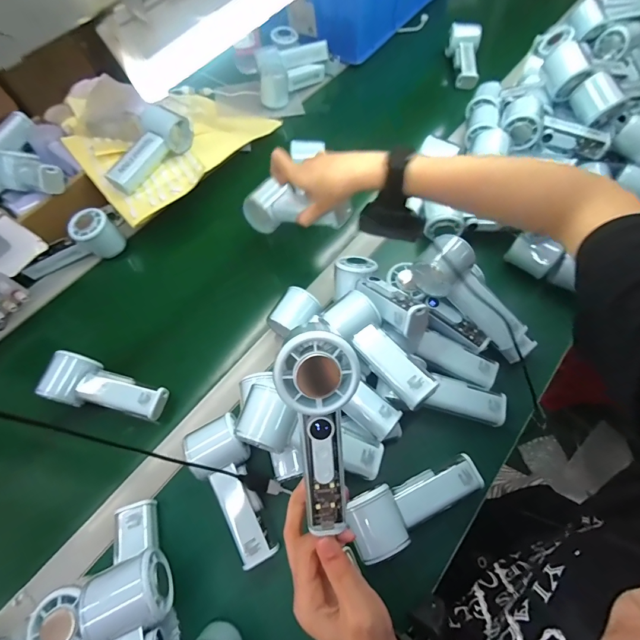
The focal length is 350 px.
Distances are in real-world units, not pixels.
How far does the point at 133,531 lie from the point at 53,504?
670 millimetres

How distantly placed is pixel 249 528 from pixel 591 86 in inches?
30.44

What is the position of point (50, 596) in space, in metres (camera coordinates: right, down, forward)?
(-0.249, 0.255, 0.324)

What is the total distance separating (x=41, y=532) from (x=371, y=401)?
925 mm

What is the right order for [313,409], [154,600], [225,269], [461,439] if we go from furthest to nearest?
1. [225,269]
2. [461,439]
3. [154,600]
4. [313,409]

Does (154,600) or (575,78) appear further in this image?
(575,78)

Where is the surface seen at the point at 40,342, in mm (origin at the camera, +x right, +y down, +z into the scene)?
(-457, 37, 576)

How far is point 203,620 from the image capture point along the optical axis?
0.38 m

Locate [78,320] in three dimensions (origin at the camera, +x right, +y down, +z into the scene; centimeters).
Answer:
(-41.8, 0.2, 60.8)

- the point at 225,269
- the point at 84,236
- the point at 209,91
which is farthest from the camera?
the point at 209,91

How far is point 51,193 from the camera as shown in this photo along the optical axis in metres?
0.53

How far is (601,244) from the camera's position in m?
0.29

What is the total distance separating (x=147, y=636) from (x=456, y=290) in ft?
1.47

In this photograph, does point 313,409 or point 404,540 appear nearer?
point 313,409

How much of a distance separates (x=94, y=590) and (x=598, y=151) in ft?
2.75

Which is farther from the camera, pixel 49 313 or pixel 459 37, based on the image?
pixel 459 37

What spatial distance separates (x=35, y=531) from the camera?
0.81 m

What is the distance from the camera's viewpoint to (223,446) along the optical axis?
39.0 centimetres

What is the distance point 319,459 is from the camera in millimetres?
250

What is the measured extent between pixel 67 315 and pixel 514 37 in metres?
1.64

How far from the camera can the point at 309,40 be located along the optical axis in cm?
79.8

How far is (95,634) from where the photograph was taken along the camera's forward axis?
289mm

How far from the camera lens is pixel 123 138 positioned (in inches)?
24.69
